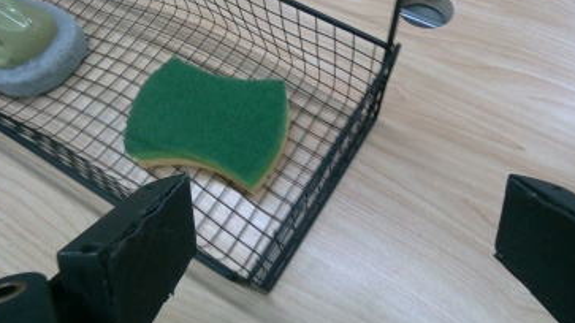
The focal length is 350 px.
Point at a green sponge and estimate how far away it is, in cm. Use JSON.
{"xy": [208, 121], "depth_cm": 21.9}
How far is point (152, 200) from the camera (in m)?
0.075
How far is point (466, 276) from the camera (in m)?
0.207
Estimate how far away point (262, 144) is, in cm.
21.6
